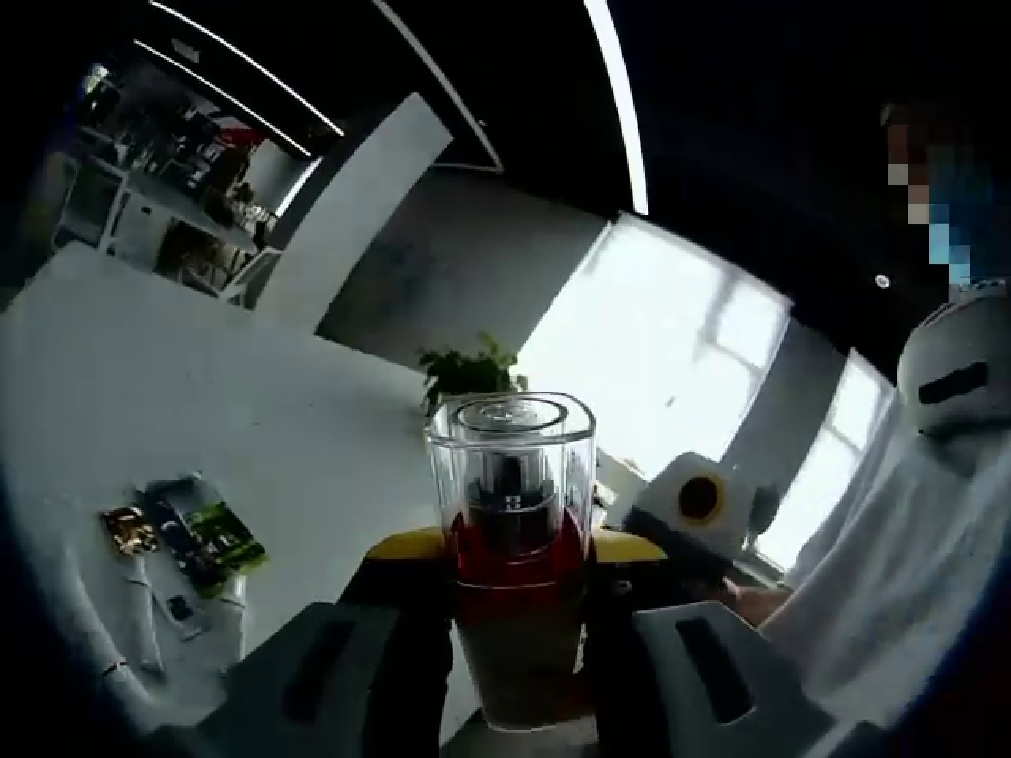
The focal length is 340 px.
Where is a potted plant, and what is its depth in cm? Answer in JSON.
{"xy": [454, 371], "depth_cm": 108.1}
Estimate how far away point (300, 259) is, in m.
2.275
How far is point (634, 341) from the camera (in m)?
2.457
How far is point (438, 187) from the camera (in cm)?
348.4
